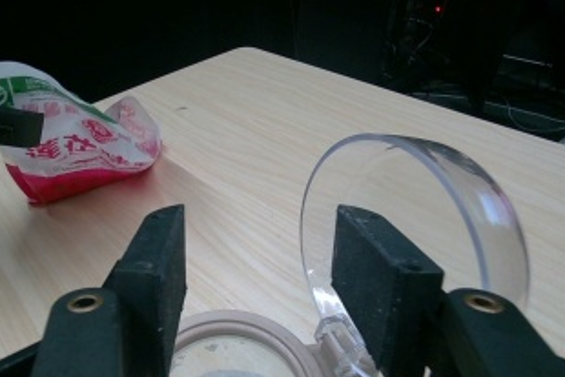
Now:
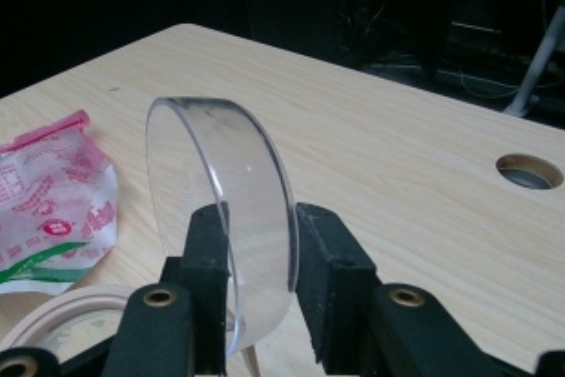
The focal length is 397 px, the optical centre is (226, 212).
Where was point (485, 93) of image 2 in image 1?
[534, 127]
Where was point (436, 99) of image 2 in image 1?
[514, 134]
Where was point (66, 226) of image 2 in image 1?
hidden
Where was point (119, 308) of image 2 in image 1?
[245, 336]
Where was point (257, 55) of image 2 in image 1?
[322, 81]
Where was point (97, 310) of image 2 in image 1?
[222, 336]
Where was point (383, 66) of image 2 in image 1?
[426, 95]
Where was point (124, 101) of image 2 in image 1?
[193, 120]
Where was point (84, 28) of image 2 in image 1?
[137, 46]
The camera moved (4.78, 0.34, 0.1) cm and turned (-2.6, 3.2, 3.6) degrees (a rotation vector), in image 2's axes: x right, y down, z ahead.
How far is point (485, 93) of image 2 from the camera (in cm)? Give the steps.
Match in image 1: (534, 127)
Lens distortion: small
Corrected for the turn = (534, 127) rotated by (2.6, -3.2, -3.6) degrees = (497, 94)
Parallax in x = 497 − 485 = 12 px
Pixels from centre = 497 − 226 = 271 px
Depth = (focal length × move right − pixels from centre × move ahead) ÷ parallax = (397 × 4.78 − 271 × 0.1) ÷ 12 = (1897.66 − 27.1) ÷ 12 = 1870.56 ÷ 12 = 155.9 cm
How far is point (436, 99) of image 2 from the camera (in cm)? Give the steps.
Match in image 1: (514, 134)
Lens distortion: small
Corrected for the turn = (514, 134) rotated by (2.6, -3.2, -3.6) degrees = (479, 102)
Parallax in x = 479 − 436 = 43 px
Pixels from centre = 479 − 226 = 253 px
Depth = (focal length × move right − pixels from centre × move ahead) ÷ parallax = (397 × 4.78 − 253 × 0.1) ÷ 43 = (1897.66 − 25.3) ÷ 43 = 1872.36 ÷ 43 = 43.5 cm
